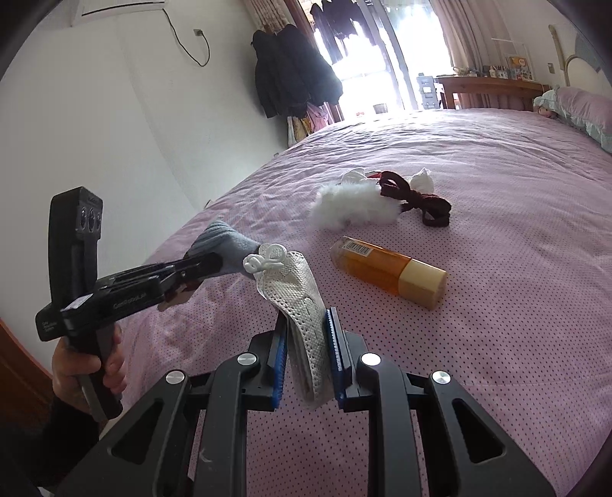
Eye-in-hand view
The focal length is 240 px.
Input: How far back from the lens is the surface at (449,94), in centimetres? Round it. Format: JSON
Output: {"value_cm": 124}
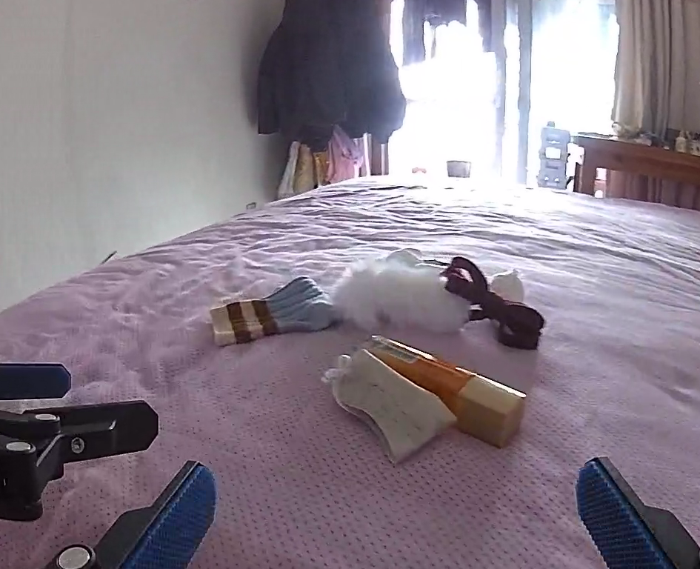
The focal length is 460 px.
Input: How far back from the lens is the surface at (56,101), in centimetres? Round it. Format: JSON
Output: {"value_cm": 118}
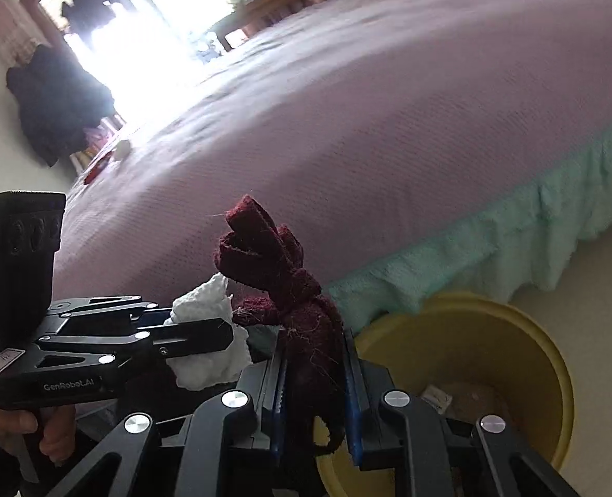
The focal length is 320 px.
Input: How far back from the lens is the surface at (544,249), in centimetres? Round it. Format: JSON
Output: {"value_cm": 35}
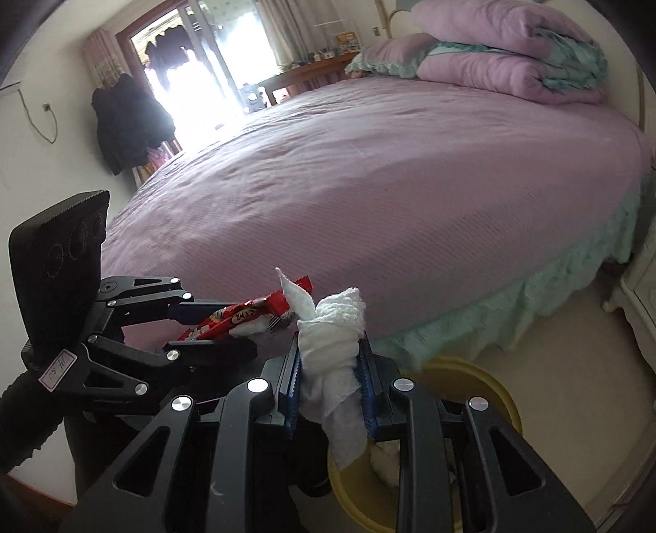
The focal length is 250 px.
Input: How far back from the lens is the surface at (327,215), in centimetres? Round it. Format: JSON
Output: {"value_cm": 25}
